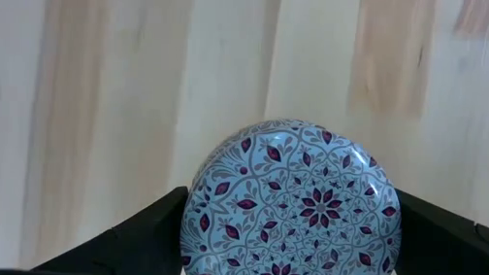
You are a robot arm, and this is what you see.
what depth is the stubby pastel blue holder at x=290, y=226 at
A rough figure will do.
3 inches
